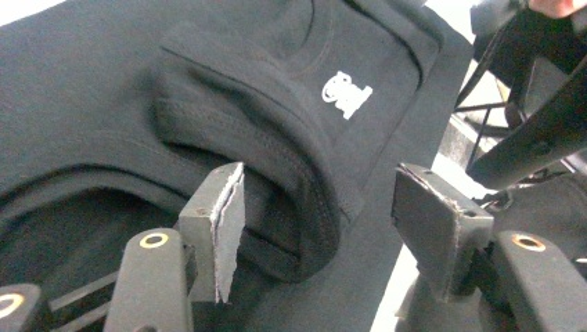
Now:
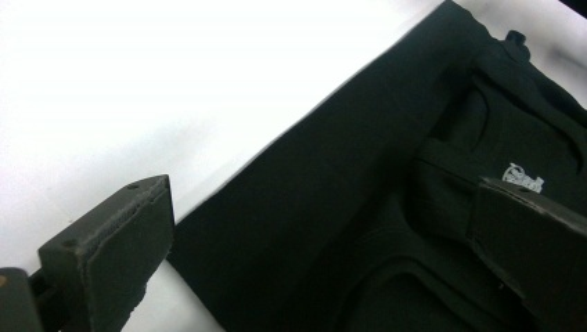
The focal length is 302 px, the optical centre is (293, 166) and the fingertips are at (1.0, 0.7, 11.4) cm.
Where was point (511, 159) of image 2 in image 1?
[339, 67]
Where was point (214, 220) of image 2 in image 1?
out of view
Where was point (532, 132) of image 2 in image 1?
[367, 37]
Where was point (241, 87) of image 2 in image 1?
out of view
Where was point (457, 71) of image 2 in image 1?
out of view
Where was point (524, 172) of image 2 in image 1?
[350, 81]
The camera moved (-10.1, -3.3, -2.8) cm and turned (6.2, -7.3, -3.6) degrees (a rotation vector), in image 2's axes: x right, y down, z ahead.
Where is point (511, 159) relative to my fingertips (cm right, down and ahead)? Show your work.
In image 1: (339, 67)
Lens distortion: small
With the camera's turn undone = (339, 67) rotated by (-6.2, 7.3, 3.6) degrees = (383, 104)
Disparity in x = 383 - 511 = -128 px
Pixels from centre = 383 - 293 = 90 px
Depth = (focal length * move right - pixels from centre * move ahead) / disparity = (302 * (-10.1) - 90 * (-2.8)) / (-128) = (-3050.2 - (-252)) / (-128) = -2798.2 / (-128) = 21.9 cm
Right of the camera ≈ 16.0 cm
Down from the camera ≈ -0.5 cm
From the fingertips = (right, down, depth) - fingertips = (16.0, -0.5, 21.9) - (1.0, 0.7, 11.4) = (15.0, -1.2, 10.5) cm
Is that point where the fingertips would close? no
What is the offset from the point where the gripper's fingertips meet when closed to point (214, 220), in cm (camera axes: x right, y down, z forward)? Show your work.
In image 1: out of view, so can't triangulate
Estimated depth ≈ 14.9 cm
Right of the camera = (x - centre x) * depth / focal length = (214 - 293) * 14.9 / 302 = -3.9 cm
Down from the camera = (y - centre y) * depth / focal length = (220 - 166) * 14.9 / 302 = 2.7 cm
From the fingertips = (right, down, depth) - fingertips = (-3.9, 2.7, 14.9) - (1.0, 0.7, 11.4) = (-4.9, 2.0, 3.5) cm
Is that point where the fingertips would close? no
